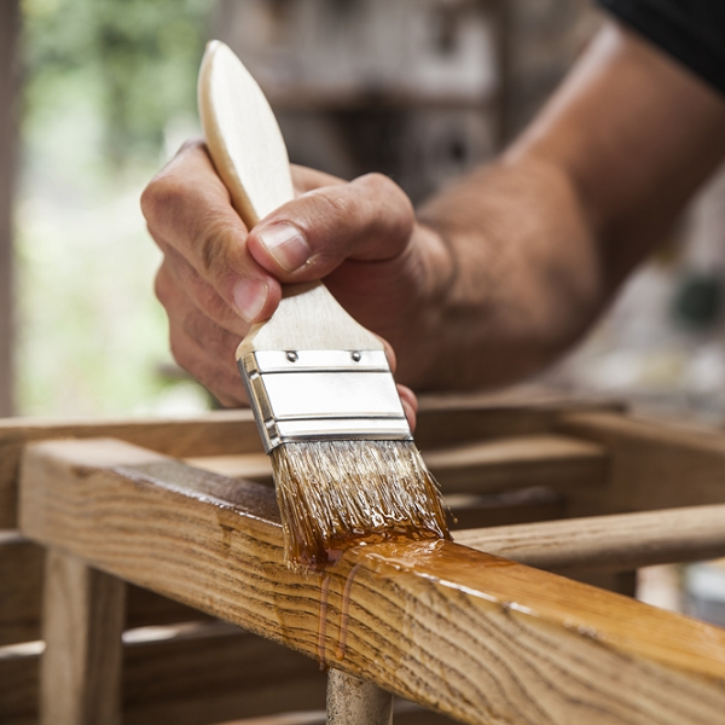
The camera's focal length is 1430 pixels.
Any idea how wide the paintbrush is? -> The paintbrush: about 0.045 metres.
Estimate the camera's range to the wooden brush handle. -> The camera is 0.512 metres from the wooden brush handle.
